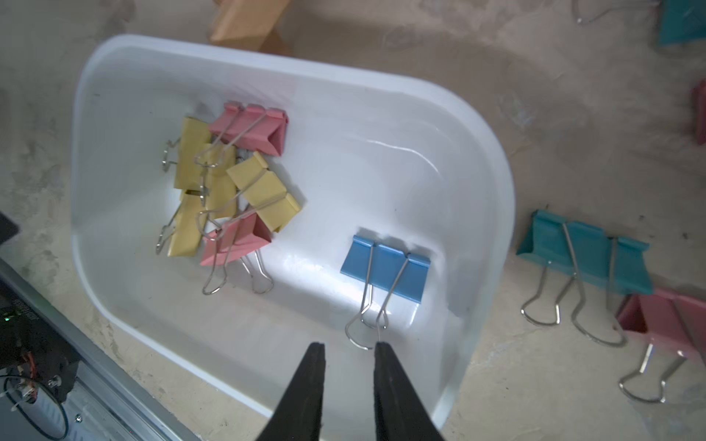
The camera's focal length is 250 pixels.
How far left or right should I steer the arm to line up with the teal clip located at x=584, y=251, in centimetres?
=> 11.9 cm right
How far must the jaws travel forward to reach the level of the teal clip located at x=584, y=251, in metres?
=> 0.044 m
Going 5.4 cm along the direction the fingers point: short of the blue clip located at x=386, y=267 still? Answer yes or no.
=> Yes
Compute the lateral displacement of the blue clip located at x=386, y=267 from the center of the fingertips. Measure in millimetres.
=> 23 mm right
